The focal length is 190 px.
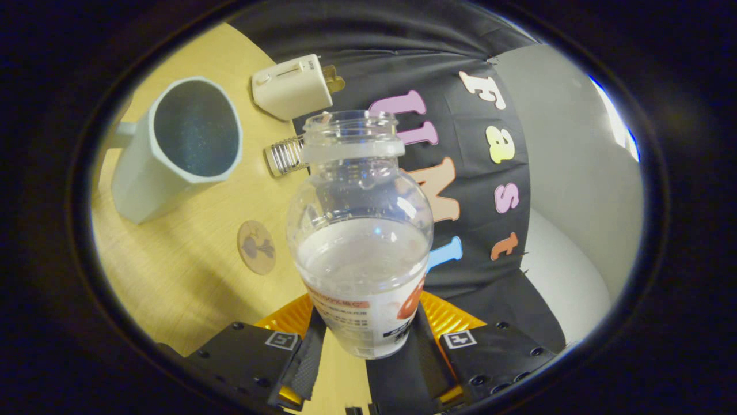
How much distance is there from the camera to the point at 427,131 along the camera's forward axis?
2.583 feet

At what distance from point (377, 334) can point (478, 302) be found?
116.3 centimetres

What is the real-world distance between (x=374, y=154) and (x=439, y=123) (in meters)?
0.927

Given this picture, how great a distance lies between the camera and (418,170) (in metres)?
0.825

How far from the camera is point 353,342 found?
0.312 ft

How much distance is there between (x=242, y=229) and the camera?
18.9cm

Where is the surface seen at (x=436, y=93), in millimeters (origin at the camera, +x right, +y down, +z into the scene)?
(327, -712, 737)

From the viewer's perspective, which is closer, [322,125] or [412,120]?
[322,125]

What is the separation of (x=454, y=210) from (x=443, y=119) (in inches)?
21.20

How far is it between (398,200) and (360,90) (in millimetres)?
885

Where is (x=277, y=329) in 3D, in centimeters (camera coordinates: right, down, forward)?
(-5.2, 7.2, 7.4)

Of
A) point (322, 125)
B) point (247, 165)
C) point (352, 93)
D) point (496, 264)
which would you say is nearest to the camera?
point (322, 125)

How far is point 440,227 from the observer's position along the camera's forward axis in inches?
35.97

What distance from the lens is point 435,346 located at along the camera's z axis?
6.3cm

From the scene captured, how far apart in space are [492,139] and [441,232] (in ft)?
2.314

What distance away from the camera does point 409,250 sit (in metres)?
0.072

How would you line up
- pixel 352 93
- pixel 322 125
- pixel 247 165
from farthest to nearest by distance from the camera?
pixel 352 93 → pixel 247 165 → pixel 322 125

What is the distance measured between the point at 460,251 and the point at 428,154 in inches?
24.81

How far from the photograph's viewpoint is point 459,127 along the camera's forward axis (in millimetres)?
806

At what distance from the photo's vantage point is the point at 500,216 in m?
0.989

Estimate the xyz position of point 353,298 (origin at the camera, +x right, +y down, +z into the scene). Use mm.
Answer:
(-8, 39, 69)

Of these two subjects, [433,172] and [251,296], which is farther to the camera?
[433,172]

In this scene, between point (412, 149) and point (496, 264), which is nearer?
point (412, 149)
